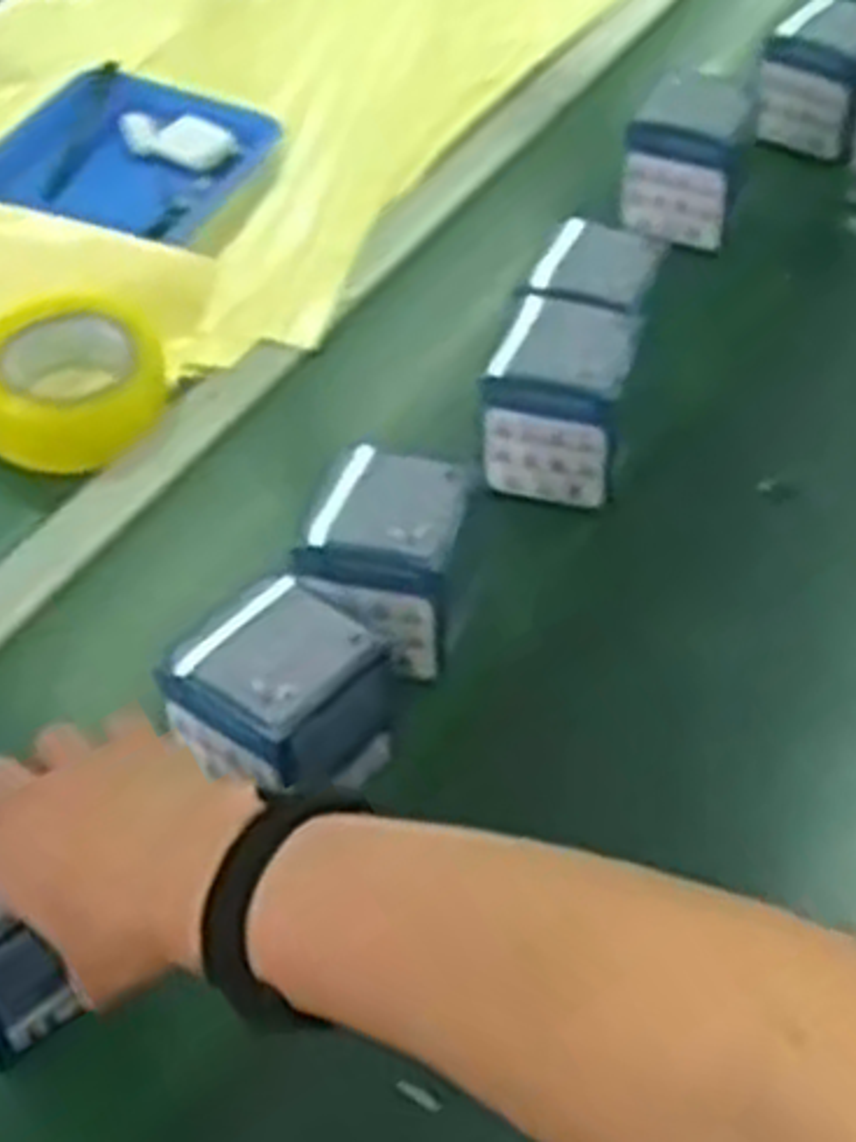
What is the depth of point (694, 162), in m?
1.14
